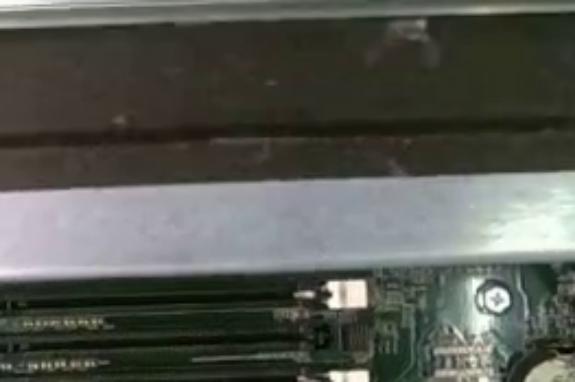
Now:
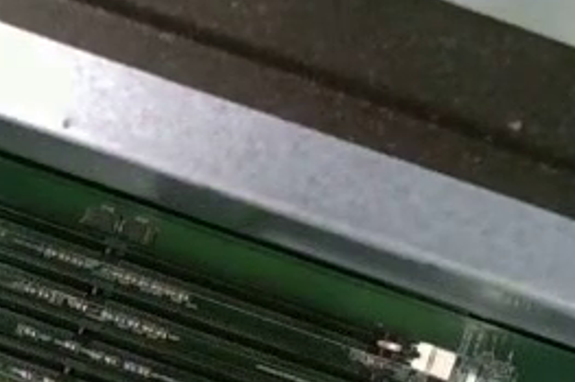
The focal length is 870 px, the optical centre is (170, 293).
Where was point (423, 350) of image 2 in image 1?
[332, 288]
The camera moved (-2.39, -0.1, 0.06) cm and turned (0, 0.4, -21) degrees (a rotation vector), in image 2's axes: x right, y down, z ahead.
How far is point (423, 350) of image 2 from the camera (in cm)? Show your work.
In image 1: (332, 288)
Lens distortion: small
Without the rotation = (332, 288) rotated by (0, -0.4, 21) degrees = (317, 345)
Disparity in x = 317 − 423 = -106 px
Pixels from centre = 317 − 170 = 147 px
Depth = (focal length × move right − pixels from centre × move ahead) / disparity = (870 × (-2.39) − 147 × 0.06) / (-106) = (-2079.3 − 8.82) / (-106) = -2088.12 / (-106) = 19.7 cm
